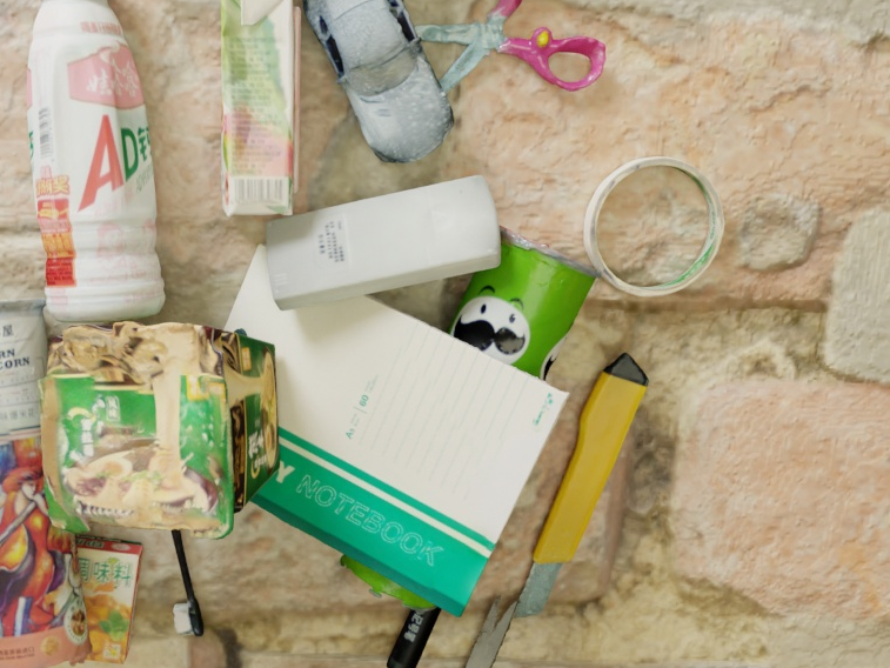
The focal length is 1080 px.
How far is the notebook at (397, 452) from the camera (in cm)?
64.5
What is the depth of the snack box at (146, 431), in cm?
61.8
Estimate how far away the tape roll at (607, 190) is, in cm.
67.1
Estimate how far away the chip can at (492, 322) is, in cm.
66.6
